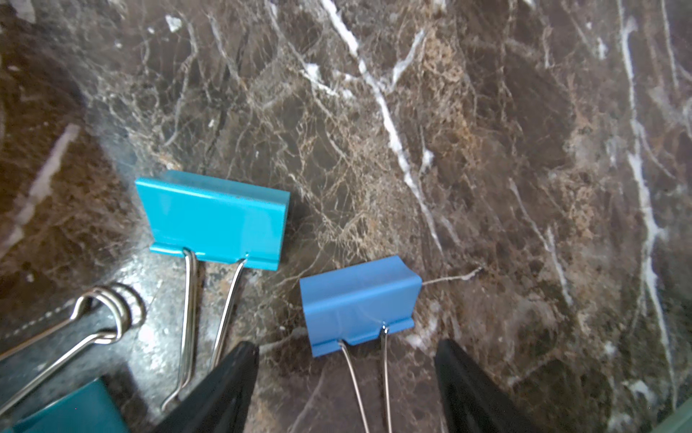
<question>Find the depth of the point at (454, 38). [m] Tell me briefly.</question>
<answer>Approximately 0.136 meters.</answer>
<question>Report the depth value at the point at (169, 350). [m] Answer in a sentence.</question>
<answer>The depth is 0.105 meters.</answer>
<question>Ranking the point at (472, 412) and the point at (353, 248) by distance from the camera, which comes out farther? Answer in a sentence.</question>
<answer>It's the point at (353, 248).</answer>
<question>Report the depth value at the point at (544, 391). [m] Tell me briefly.</question>
<answer>0.143 meters or so.</answer>
